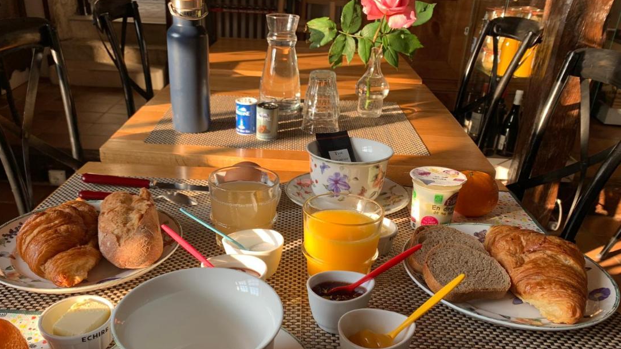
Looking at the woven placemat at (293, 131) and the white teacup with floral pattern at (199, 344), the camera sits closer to the white teacup with floral pattern.
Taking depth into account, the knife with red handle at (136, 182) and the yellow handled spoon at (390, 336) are 16.7 inches apart.
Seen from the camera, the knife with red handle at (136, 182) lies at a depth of 35.9 inches.
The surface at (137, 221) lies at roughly 28.8 inches from the camera.
